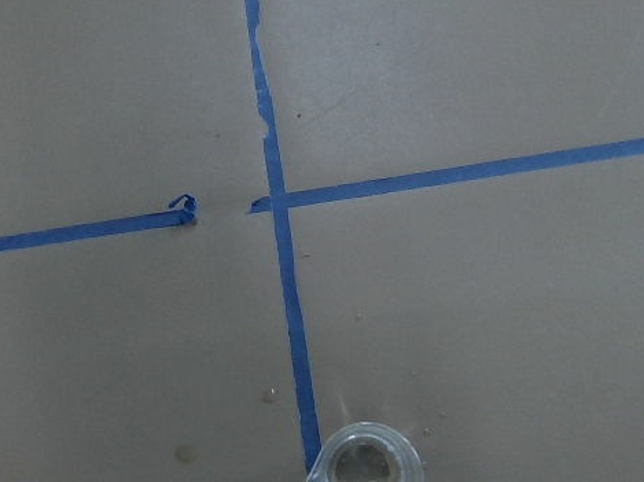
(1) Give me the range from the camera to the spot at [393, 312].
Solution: 37.7 cm.
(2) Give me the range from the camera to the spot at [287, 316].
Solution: 37.7 cm.
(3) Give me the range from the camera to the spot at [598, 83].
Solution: 42.2 cm.
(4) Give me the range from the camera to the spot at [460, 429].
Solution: 35.6 cm.
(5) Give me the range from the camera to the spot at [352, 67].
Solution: 42.8 cm.
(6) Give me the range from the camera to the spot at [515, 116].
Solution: 41.6 cm.
